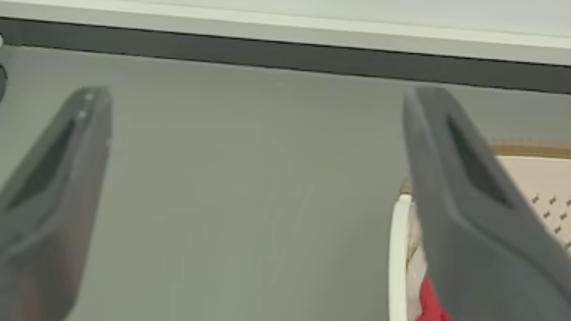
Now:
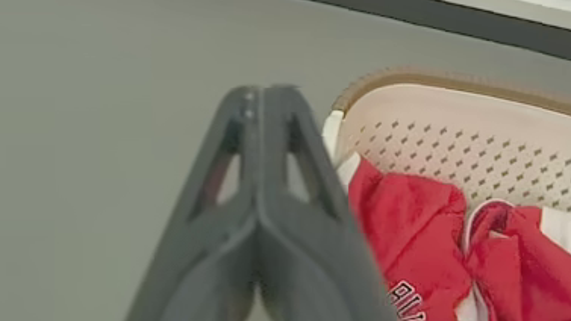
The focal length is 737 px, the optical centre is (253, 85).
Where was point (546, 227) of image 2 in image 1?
out of view
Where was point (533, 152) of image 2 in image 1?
out of view
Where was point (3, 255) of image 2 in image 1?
out of view
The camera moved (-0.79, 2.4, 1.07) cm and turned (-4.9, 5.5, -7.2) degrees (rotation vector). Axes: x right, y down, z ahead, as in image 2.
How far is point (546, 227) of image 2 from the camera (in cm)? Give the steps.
In image 1: out of view, so can't triangulate
Estimated depth ≈ 55.5 cm
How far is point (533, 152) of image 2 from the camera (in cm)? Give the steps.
In image 1: out of view, so can't triangulate
Estimated depth ≈ 55.3 cm
